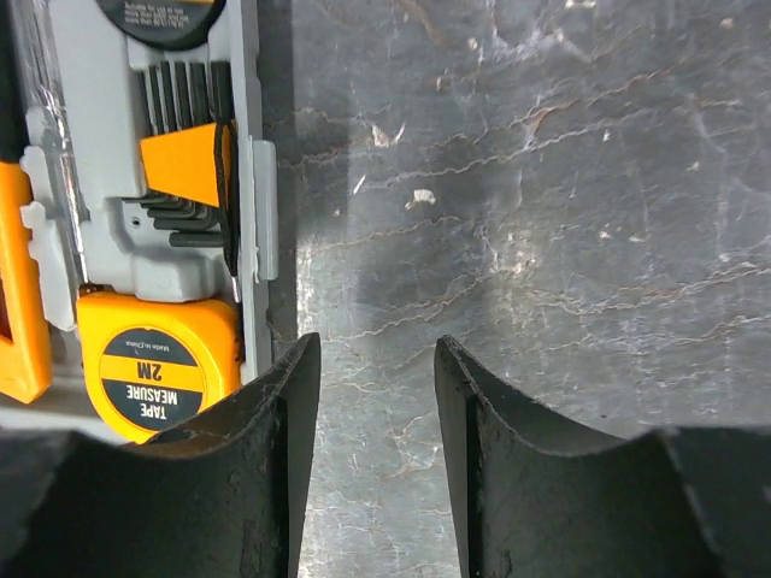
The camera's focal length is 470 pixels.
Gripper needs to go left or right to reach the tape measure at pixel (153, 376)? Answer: Left, that's it.
